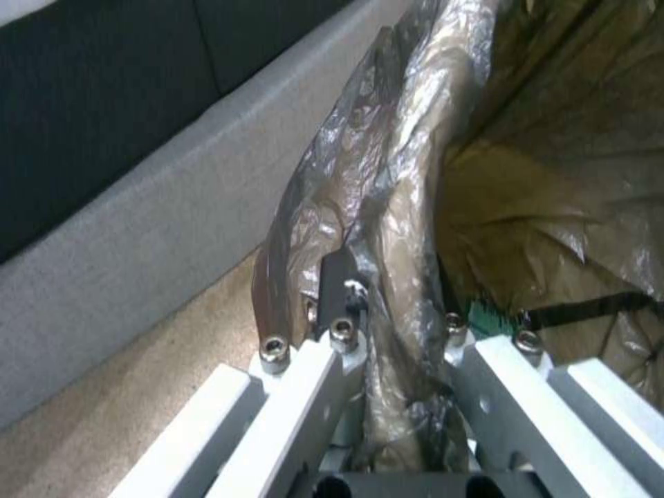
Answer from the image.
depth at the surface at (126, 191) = 13.9 inches
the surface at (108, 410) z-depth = 16.5 inches
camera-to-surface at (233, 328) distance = 18.5 inches
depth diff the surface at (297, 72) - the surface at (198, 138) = 2.7 inches
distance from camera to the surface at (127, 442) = 15.8 inches
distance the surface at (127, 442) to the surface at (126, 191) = 9.0 inches
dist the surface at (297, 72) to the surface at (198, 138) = 6.0 inches
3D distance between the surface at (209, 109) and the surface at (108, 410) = 12.3 inches
